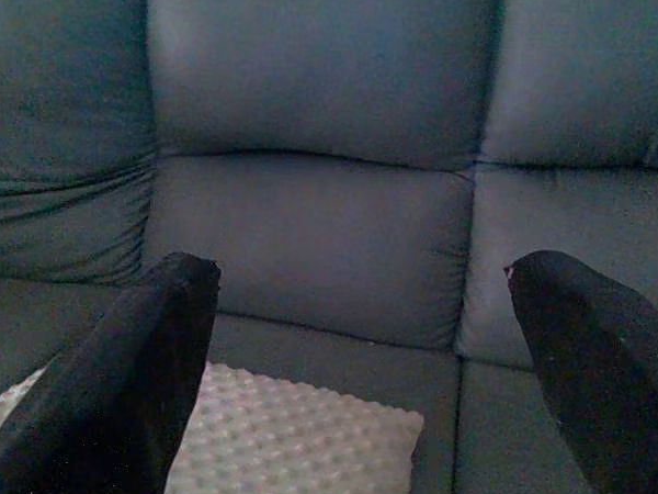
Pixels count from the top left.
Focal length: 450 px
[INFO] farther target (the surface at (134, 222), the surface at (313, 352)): surface at (134, 222)
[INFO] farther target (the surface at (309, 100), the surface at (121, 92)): surface at (121, 92)
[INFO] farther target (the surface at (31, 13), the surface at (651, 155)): surface at (31, 13)
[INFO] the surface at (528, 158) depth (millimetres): 595
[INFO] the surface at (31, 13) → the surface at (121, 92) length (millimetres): 158
